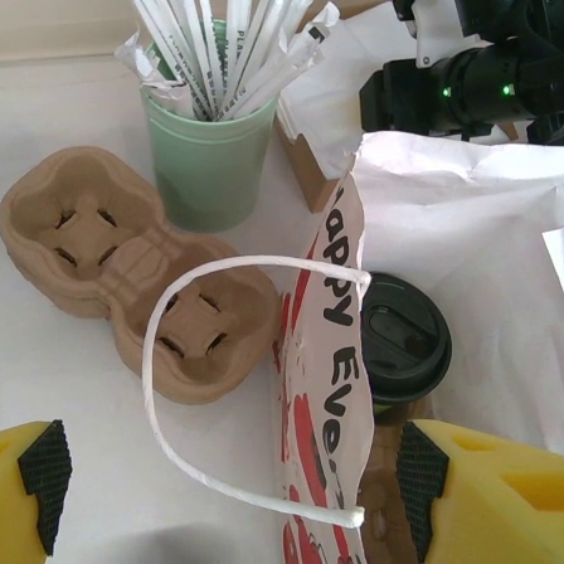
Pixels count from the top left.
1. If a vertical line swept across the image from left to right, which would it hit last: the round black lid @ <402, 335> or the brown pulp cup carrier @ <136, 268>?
the round black lid
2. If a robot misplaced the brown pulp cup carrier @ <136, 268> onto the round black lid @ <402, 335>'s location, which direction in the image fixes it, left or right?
left
